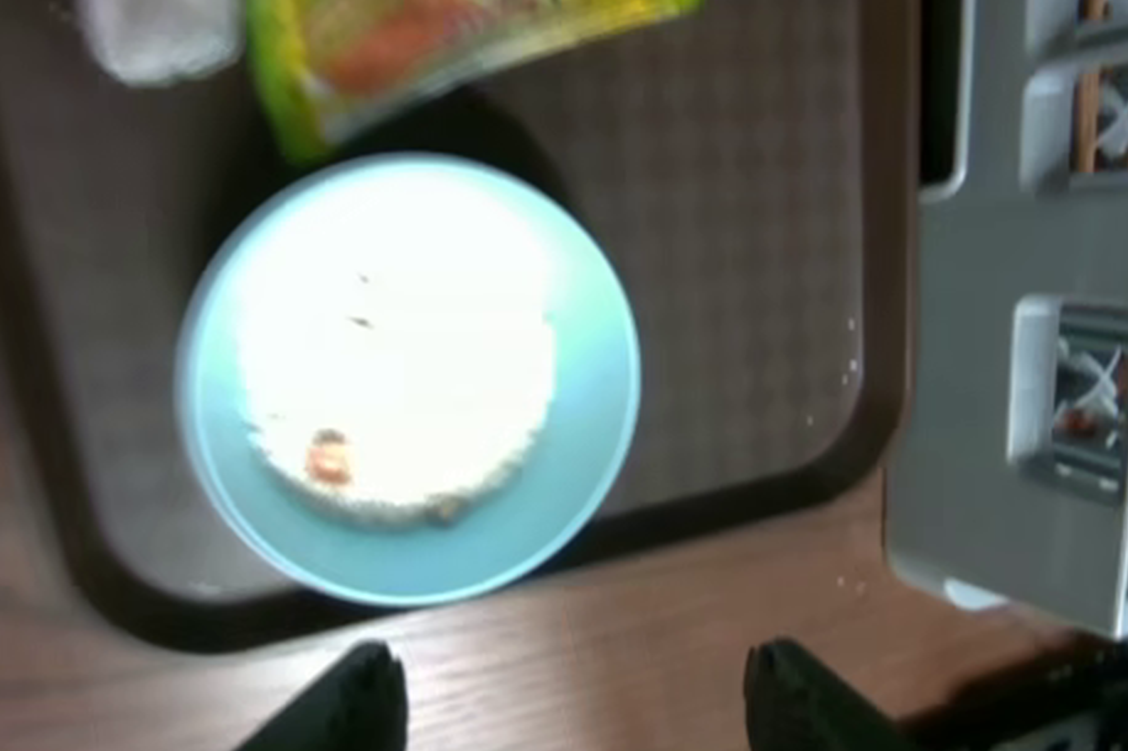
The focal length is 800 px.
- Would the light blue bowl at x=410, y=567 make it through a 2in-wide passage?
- No
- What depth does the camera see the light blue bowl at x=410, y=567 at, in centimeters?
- Approx. 24cm
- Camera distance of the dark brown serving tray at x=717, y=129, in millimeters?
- Approx. 275mm
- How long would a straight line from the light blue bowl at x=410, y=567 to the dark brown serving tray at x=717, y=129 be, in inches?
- Approx. 7in
